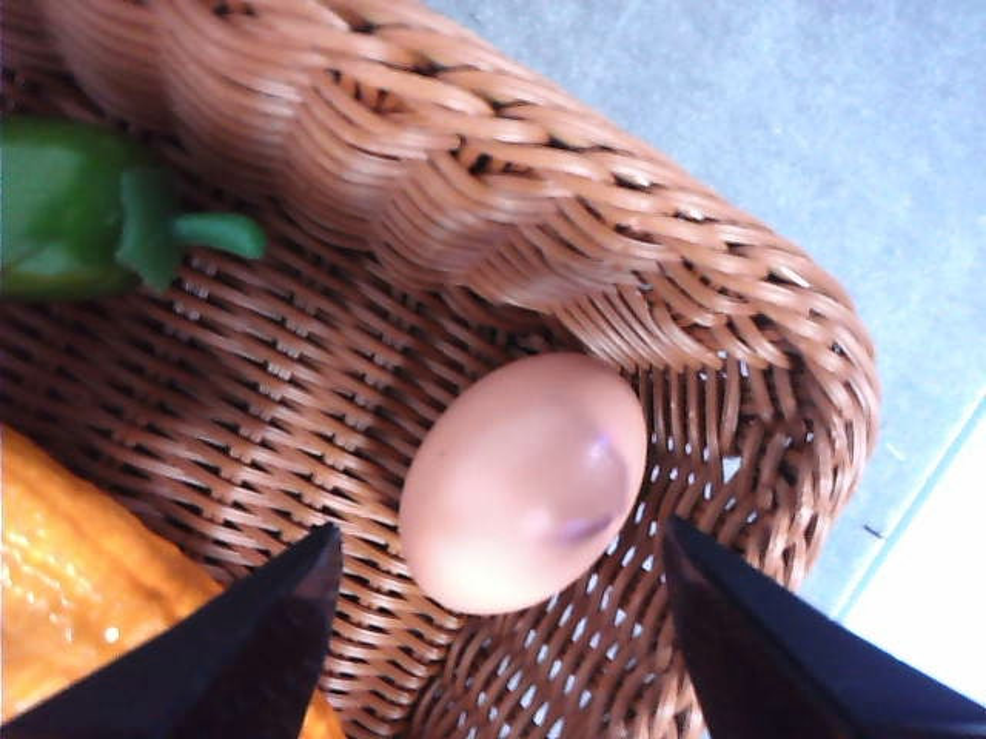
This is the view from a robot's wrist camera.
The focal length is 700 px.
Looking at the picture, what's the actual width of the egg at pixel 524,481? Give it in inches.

2.3in.

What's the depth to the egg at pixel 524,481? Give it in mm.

134mm.

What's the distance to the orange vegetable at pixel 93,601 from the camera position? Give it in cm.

12.3cm.

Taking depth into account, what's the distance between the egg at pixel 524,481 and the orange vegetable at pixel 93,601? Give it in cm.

7.9cm.

